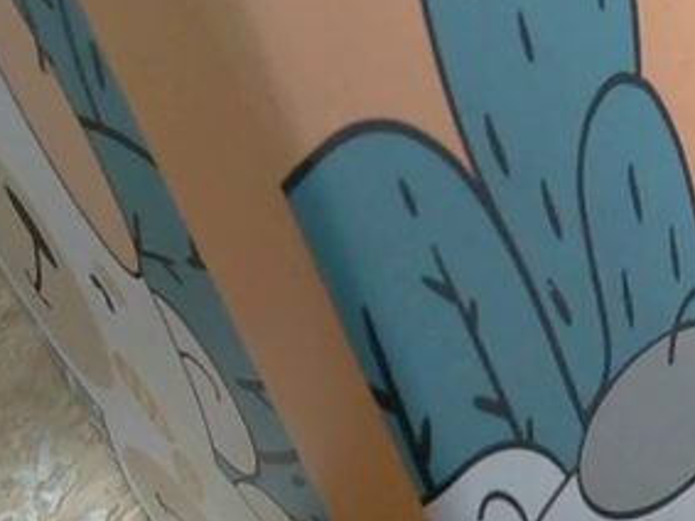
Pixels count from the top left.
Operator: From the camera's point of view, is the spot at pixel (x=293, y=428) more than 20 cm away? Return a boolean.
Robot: False
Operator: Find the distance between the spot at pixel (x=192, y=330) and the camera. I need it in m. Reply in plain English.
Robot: The estimated depth of the spot at pixel (x=192, y=330) from the camera is 0.072 m.
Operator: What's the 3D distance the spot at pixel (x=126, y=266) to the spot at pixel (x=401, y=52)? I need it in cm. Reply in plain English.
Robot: The spot at pixel (x=401, y=52) lies at a distance from the spot at pixel (x=126, y=266) of about 3.3 cm.
